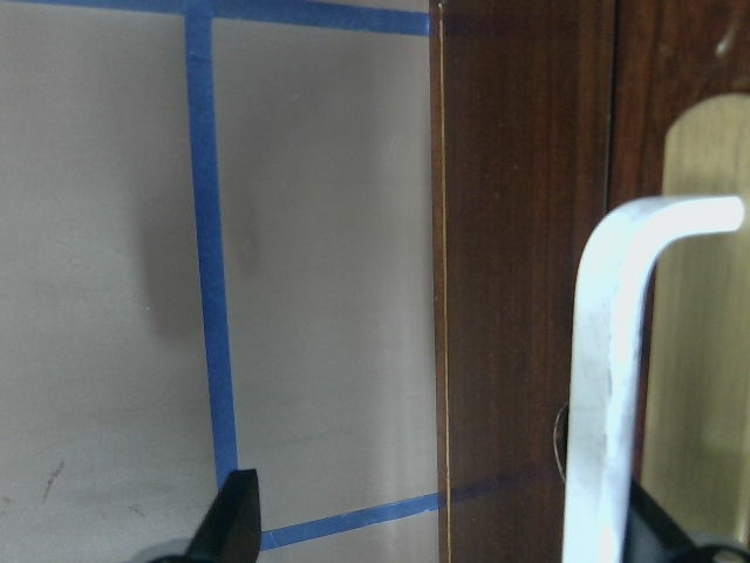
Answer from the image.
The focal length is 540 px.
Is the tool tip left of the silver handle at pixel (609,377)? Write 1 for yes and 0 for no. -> 1
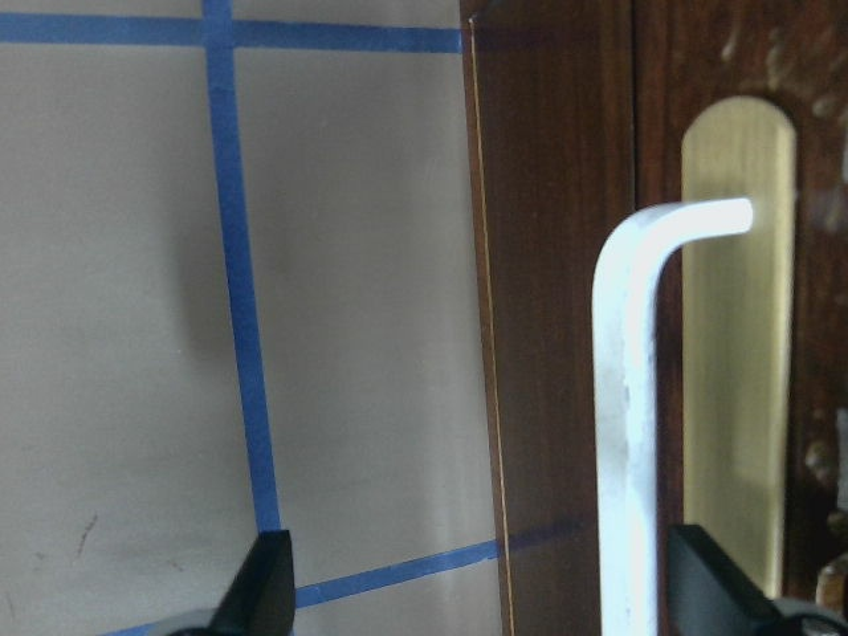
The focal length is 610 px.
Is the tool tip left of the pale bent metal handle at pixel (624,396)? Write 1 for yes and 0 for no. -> 1
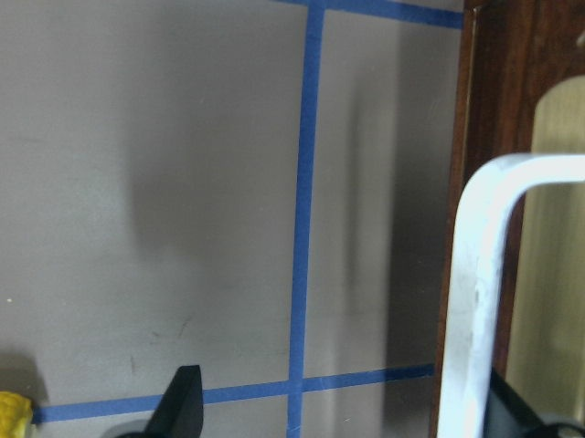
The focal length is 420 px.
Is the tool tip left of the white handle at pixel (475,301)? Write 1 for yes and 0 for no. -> 1
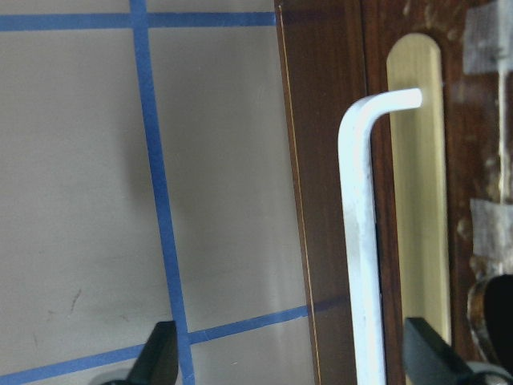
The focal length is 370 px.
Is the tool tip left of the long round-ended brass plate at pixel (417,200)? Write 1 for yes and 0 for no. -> 1
